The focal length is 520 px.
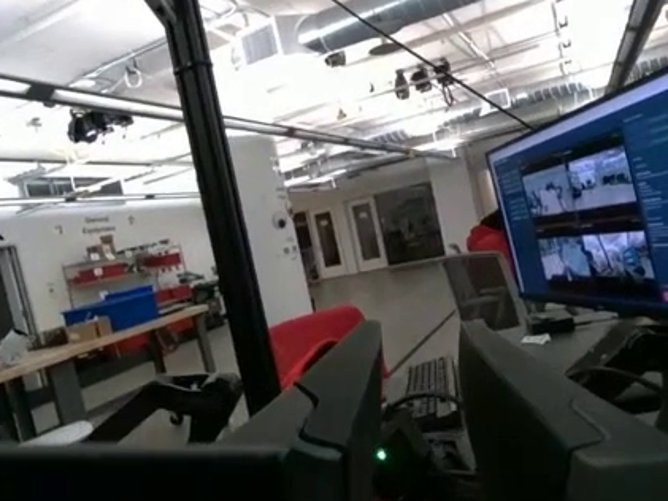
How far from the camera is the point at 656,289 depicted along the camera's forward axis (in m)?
0.891

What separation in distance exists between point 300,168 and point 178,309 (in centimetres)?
238.6

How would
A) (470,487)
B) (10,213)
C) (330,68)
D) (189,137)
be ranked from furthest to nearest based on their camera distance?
(10,213)
(330,68)
(189,137)
(470,487)

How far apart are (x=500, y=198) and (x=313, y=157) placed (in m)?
4.208

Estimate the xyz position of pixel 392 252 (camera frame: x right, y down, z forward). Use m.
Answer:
(0.644, 0.026, 5.530)

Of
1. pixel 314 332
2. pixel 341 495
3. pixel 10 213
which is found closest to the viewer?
pixel 341 495

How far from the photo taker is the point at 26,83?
2414mm

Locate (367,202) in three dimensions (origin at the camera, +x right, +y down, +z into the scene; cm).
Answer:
(37.2, -52.3, 556.5)

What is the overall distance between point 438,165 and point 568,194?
4.424 meters

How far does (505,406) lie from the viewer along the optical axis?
7.5 cm

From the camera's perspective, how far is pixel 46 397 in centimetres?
326.6

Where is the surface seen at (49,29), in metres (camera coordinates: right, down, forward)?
(-1.820, -1.425, 3.427)

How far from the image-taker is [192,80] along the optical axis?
1.938 feet

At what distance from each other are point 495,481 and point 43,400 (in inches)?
148.16

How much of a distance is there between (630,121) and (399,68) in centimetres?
431.2

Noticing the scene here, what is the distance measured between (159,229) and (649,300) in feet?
17.724

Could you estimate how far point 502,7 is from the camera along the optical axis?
162.18 inches

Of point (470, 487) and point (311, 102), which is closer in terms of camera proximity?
point (470, 487)

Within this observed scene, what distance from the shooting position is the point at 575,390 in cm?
7.0

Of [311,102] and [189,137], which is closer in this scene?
[189,137]

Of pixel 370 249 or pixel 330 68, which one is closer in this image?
pixel 330 68

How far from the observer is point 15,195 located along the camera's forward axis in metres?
5.034

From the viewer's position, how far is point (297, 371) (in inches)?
58.89
